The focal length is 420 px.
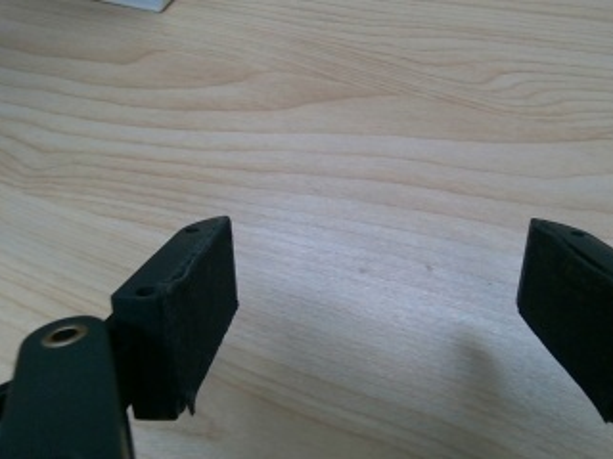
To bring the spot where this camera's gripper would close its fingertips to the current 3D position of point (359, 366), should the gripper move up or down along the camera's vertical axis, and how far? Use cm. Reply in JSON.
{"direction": "down", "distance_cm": 3.0}

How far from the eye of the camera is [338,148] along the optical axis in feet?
0.505

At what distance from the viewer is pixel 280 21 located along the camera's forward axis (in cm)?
19.7

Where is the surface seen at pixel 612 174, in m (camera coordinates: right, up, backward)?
(0.108, 0.019, -0.137)

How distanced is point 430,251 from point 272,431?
70 millimetres

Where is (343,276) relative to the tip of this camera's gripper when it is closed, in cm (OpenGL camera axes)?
(-0.7, -0.6, -1.8)

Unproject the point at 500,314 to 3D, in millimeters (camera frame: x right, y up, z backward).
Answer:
(57, -25, -118)

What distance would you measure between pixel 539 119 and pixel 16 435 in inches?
6.79

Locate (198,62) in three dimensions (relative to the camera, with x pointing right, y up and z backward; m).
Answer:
(-0.047, 0.074, -0.187)

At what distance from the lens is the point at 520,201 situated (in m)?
0.136

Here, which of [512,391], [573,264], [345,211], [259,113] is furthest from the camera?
[259,113]

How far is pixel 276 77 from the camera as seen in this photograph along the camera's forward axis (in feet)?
0.581

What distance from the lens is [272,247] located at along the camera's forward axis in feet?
0.446

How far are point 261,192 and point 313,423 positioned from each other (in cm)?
7.7

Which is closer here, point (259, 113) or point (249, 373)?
point (249, 373)

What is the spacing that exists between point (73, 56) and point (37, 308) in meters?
0.124

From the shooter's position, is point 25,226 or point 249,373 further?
point 25,226

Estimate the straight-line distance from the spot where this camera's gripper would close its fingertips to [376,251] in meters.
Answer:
0.021

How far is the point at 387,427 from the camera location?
0.107 metres

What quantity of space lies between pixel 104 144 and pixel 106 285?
0.201 ft

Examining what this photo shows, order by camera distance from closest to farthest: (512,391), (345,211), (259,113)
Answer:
(512,391)
(345,211)
(259,113)

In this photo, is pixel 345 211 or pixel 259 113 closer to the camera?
pixel 345 211

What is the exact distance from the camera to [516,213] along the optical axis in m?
0.134

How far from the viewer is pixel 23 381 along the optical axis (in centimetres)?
5.8

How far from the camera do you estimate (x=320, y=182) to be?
0.147 m

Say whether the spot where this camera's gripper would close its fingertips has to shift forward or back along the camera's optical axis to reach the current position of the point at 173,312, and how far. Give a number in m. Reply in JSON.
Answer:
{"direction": "back", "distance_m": 0.041}

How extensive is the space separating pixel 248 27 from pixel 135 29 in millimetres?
55
